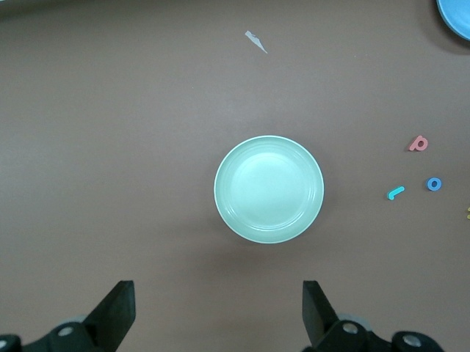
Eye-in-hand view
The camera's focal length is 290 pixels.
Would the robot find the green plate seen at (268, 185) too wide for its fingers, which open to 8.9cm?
yes
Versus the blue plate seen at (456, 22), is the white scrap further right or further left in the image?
left
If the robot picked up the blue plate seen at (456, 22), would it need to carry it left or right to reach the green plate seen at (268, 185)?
left
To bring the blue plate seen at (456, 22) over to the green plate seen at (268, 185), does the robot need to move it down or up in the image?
down
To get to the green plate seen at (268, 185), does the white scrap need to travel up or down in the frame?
down
